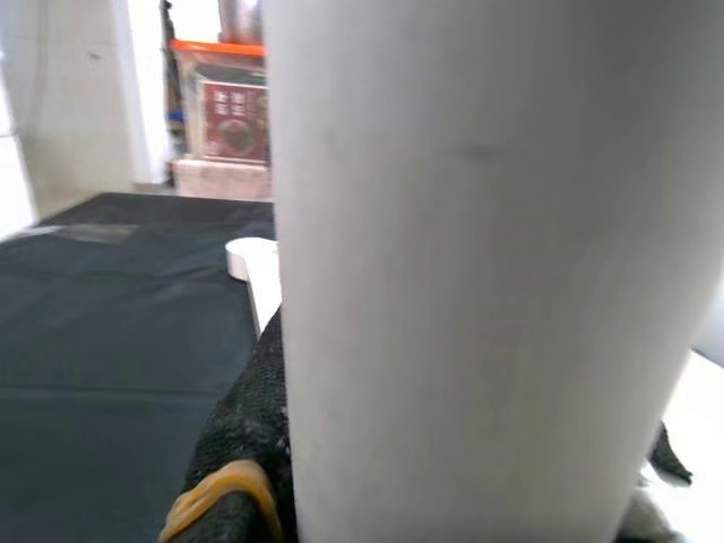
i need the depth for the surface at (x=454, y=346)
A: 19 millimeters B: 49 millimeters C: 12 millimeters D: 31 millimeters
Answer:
B
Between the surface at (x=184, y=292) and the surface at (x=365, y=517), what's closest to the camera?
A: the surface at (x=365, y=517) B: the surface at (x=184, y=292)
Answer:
A
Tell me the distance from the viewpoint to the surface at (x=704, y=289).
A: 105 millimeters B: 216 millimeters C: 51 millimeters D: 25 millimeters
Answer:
C
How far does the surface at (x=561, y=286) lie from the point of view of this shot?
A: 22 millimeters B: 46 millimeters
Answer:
B
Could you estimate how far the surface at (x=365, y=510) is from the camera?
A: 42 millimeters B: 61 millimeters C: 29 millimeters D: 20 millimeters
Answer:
B
